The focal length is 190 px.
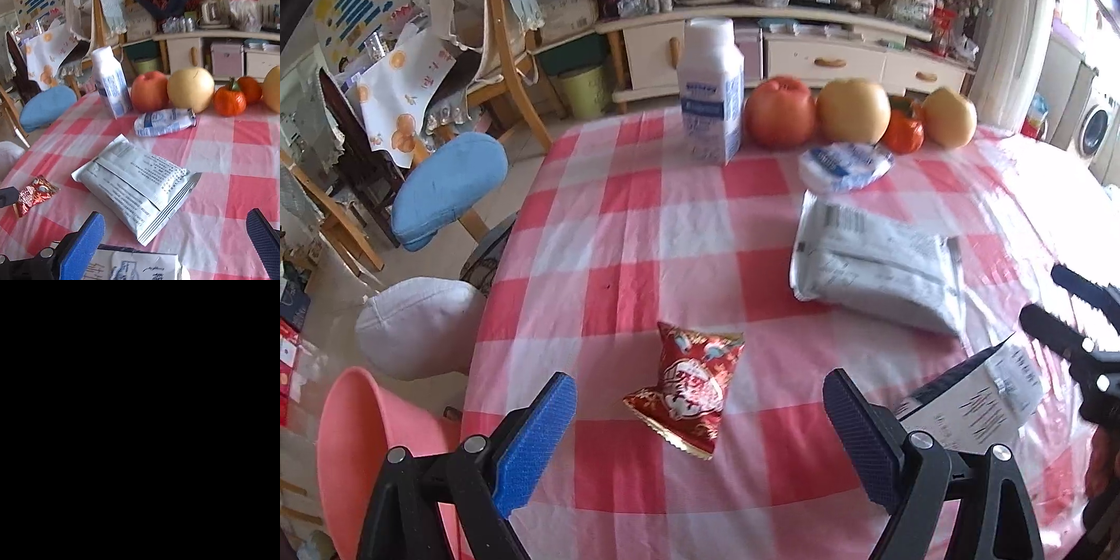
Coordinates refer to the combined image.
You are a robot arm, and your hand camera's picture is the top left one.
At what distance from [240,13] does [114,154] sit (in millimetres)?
1221

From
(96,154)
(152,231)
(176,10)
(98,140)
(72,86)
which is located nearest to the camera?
(152,231)

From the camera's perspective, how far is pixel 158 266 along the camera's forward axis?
0.117m

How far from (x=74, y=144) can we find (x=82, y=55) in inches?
50.06

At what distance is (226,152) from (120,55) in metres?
1.469

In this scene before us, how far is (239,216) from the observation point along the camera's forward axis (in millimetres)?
154

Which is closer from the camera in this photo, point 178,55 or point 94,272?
point 94,272

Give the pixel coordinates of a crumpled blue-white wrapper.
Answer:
(165, 121)

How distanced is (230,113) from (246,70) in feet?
3.556

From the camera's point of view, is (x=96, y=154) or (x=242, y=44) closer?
(x=96, y=154)

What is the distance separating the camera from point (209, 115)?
0.298 metres

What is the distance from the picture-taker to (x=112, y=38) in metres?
1.314

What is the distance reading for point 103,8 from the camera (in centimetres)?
103.9

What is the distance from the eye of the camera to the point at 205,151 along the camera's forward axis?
23.7 cm

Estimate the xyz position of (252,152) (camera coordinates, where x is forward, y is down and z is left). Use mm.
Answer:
(211, 13, -142)

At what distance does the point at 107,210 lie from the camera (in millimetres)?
209

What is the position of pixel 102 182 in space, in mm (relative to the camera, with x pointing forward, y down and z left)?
(212, 48, 44)

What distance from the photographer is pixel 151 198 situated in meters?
0.184

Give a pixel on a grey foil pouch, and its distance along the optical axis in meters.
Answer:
(137, 187), 0.194 meters
